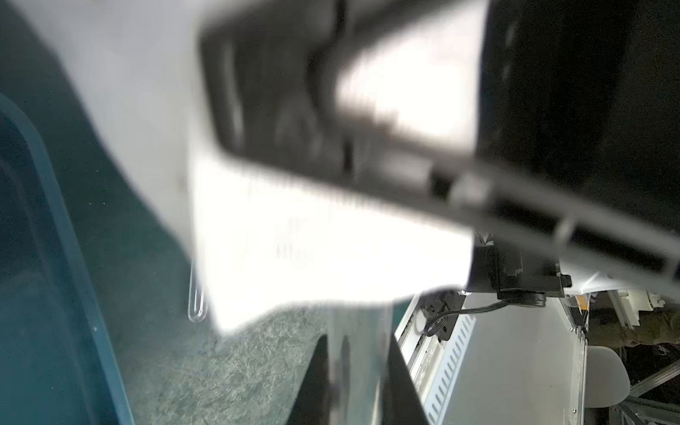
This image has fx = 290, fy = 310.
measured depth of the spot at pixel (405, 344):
0.367m
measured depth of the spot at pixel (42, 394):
0.182m
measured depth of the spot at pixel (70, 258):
0.148m
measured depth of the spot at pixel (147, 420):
0.211m
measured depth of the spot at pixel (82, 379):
0.192m
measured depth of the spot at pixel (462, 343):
0.435m
